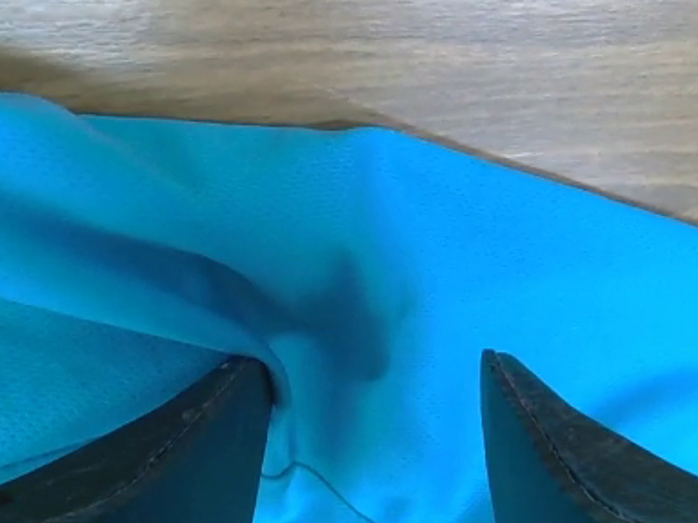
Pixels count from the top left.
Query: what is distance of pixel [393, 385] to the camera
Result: 17.1 cm.
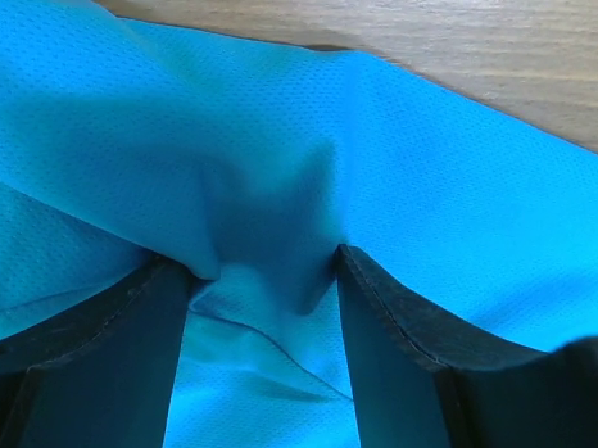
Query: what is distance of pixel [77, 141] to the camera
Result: 11.7 cm.
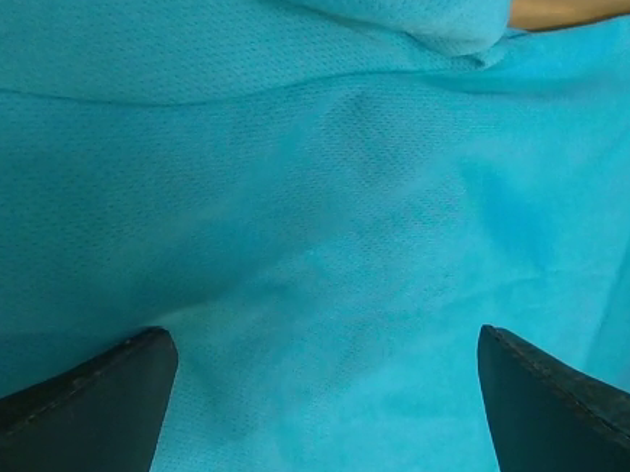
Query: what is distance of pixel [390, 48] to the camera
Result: 15.1 cm.
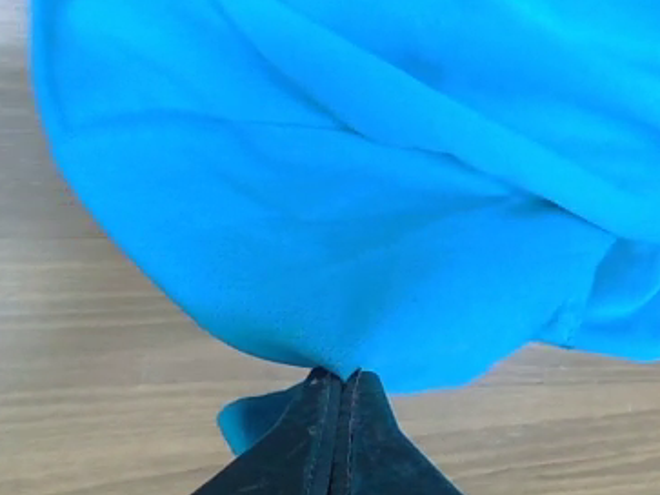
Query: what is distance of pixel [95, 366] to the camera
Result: 25.6 cm.
